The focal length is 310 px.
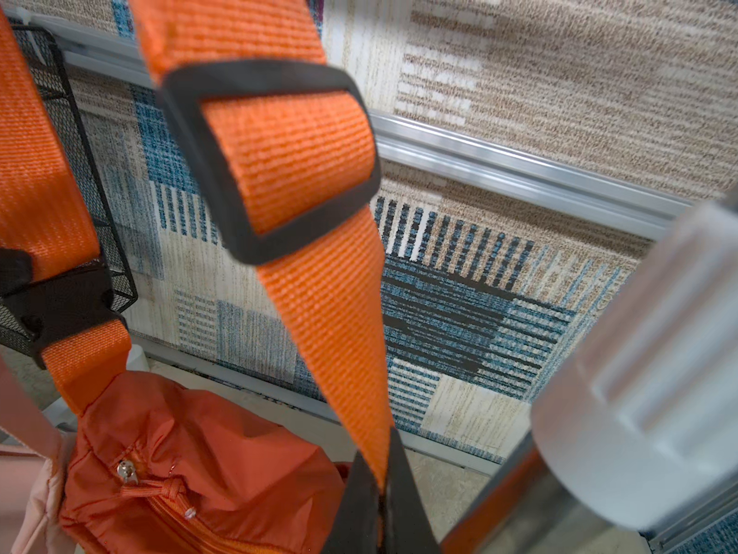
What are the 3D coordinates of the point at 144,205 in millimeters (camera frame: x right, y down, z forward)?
(-297, -88, 422)

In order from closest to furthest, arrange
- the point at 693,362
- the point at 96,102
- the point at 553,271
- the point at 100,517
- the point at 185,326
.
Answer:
the point at 693,362 → the point at 100,517 → the point at 553,271 → the point at 96,102 → the point at 185,326

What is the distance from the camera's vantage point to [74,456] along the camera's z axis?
227 millimetres

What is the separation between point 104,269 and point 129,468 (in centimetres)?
13.3

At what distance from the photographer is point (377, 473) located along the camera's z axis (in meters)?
0.074

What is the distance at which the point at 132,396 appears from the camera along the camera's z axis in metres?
0.234

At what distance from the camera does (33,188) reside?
0.513ft

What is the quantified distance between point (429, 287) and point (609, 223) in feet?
0.611

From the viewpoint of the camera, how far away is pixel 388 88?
11.03 inches

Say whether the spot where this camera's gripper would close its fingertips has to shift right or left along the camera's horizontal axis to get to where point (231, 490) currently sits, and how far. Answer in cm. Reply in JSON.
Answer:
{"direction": "left", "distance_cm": 10.4}

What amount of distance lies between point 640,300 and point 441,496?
44.1 cm

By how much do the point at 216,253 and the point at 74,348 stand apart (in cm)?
24.5

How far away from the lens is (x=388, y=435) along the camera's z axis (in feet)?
0.255

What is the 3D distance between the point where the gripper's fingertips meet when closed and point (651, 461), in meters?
0.066

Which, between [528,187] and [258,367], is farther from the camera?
[258,367]

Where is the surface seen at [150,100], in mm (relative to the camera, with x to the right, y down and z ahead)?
(-240, -181, 348)

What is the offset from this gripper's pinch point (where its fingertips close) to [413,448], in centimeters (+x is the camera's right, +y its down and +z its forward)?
(6.3, 18.6, 36.4)

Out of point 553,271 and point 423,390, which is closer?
point 553,271

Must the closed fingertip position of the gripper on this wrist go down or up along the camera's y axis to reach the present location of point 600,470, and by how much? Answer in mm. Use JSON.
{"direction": "up", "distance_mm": 18}

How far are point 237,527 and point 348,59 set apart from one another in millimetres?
353

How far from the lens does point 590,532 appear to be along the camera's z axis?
6.5cm

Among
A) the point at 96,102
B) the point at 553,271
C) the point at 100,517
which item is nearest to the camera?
the point at 100,517

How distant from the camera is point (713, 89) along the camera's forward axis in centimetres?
22.4

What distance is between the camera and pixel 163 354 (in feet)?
1.647

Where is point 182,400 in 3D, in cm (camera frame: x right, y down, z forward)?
(-15.0, 9.3, 25.8)

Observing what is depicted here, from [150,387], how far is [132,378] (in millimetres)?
14

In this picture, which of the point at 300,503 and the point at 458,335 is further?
the point at 458,335
